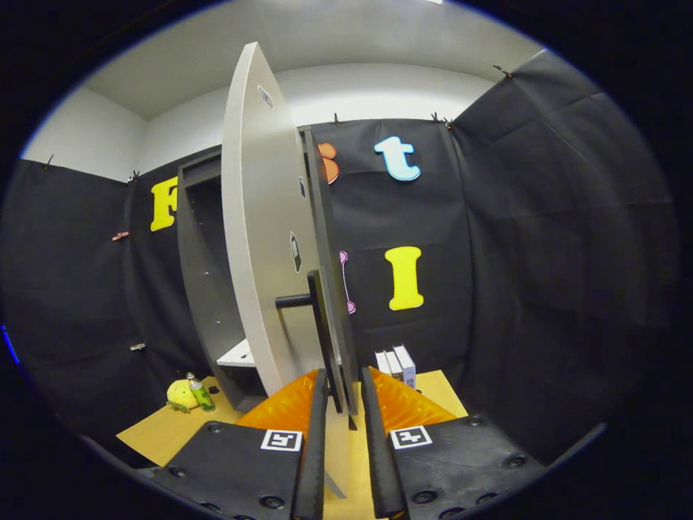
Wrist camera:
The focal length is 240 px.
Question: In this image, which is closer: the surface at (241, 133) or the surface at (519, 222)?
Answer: Should be the surface at (241, 133).

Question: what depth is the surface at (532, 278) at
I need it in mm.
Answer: 652 mm from the camera.

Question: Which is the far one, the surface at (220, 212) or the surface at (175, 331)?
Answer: The surface at (175, 331) lies farther out.

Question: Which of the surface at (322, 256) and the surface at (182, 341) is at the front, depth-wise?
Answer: That would be the surface at (322, 256).

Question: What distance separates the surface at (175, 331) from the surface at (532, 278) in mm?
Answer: I get 1545 mm.

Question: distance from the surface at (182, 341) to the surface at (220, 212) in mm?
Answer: I'd say 765 mm.

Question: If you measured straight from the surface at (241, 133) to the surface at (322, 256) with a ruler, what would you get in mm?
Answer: Roughly 346 mm in a straight line.

